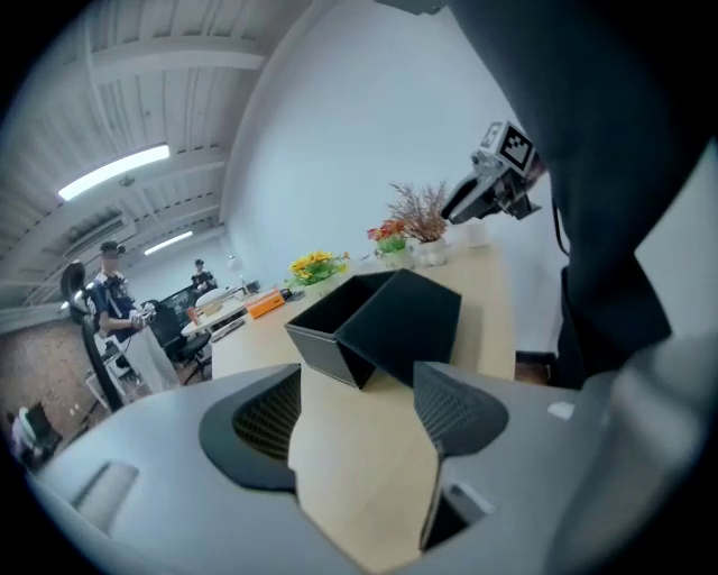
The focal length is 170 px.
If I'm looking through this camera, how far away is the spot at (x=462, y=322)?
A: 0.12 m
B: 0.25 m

B

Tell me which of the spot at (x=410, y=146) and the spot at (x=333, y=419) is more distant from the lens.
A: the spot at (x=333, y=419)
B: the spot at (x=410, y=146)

B

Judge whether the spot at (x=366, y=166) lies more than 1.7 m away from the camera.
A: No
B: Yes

A

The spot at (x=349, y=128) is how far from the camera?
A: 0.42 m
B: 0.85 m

B

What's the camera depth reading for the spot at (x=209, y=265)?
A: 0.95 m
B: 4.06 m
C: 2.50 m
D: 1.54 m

B

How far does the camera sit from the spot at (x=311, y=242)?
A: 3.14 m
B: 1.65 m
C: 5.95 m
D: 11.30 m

B

